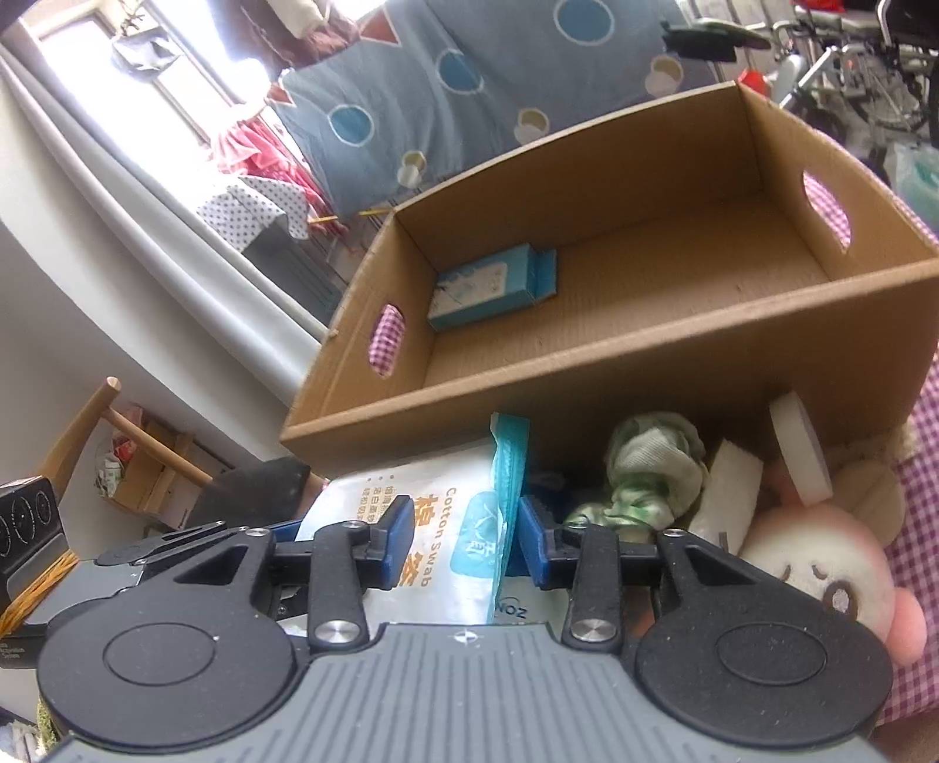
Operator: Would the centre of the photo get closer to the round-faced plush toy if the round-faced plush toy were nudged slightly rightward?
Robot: no
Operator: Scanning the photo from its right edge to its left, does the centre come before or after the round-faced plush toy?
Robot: after
